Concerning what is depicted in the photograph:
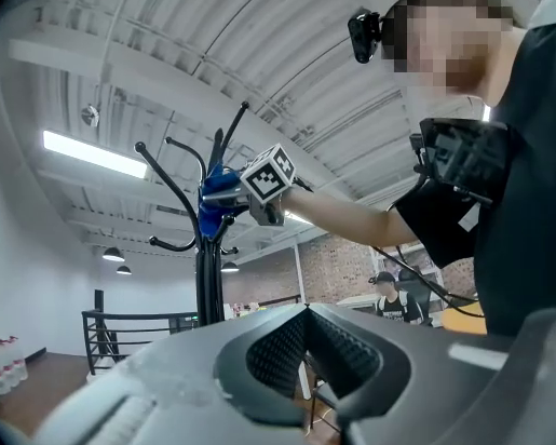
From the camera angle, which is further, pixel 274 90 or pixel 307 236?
pixel 307 236

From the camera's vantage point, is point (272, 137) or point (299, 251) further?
point (299, 251)

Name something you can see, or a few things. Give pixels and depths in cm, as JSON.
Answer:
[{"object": "rack", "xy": [207, 264], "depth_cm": 33.2}, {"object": "cloth", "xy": [217, 202], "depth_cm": 33.3}]

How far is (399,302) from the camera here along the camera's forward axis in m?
1.22

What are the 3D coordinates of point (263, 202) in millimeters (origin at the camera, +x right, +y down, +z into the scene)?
(-26, -36, 296)

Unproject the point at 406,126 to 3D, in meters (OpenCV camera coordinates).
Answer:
(1.777, -1.380, 1.677)

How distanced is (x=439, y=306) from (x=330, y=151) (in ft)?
10.57

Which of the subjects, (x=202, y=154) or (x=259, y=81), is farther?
(x=202, y=154)

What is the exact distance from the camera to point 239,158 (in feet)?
7.26

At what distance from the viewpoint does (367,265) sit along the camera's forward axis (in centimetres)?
304.0

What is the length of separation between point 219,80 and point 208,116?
39.9 cm

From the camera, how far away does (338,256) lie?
357.5cm

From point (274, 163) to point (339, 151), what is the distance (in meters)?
2.37

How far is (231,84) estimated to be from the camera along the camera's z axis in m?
1.28

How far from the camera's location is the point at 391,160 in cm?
237.8

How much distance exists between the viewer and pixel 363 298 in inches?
103.56

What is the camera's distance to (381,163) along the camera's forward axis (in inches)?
97.28

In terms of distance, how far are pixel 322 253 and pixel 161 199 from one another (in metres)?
3.55
